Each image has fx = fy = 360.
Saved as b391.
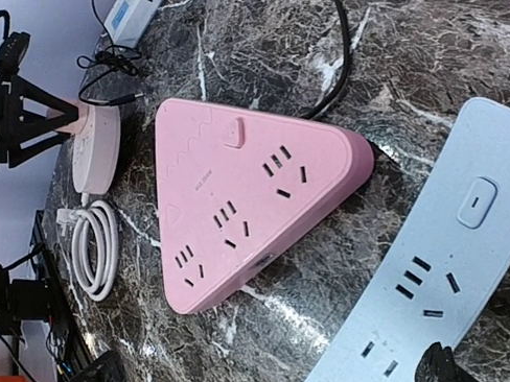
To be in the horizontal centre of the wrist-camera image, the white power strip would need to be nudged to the left.
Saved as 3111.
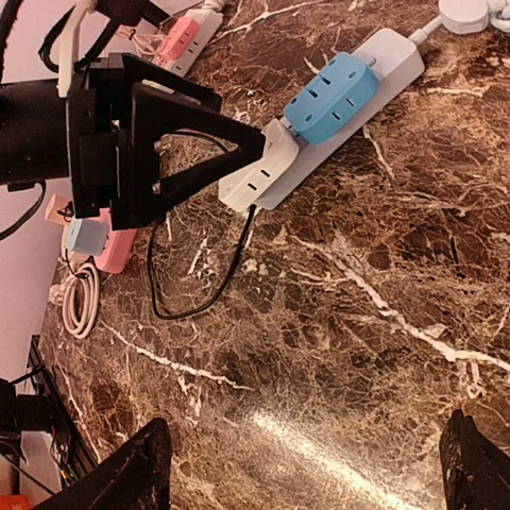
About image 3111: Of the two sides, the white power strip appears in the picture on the right.
